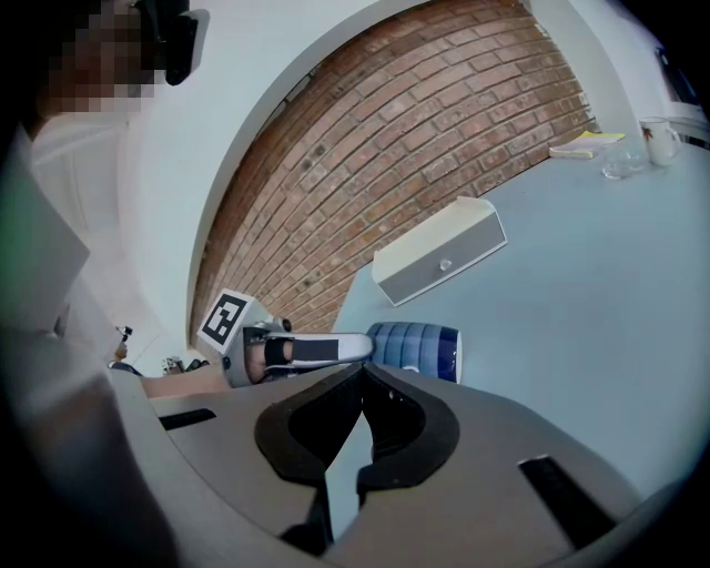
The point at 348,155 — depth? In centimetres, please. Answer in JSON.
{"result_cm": 47}
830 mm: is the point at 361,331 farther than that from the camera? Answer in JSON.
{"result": false}
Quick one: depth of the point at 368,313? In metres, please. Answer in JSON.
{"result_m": 0.38}
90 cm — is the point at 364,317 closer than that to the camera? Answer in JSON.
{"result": true}
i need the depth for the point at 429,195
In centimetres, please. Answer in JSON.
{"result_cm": 49}
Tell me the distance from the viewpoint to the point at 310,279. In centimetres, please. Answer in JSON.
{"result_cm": 78}
